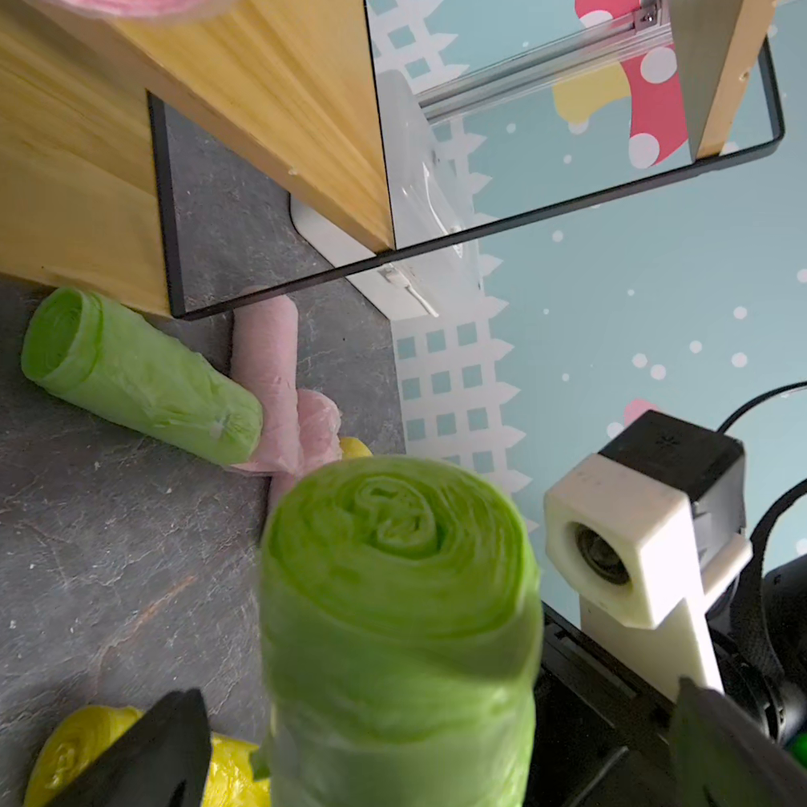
which direction in depth does the pale pink roll near (268, 320) travel to get to the green roll near (97, 357): farther from the camera or closer to it?
Answer:
closer
Check this for me: is the green roll near (97, 357) narrower than 40 mm? Answer yes or no.
Answer:
No
Horizontally in the photo, is the path from the green roll near (97, 357) to the pale pink roll near (268, 320) to the right or to the left?
Answer:
right
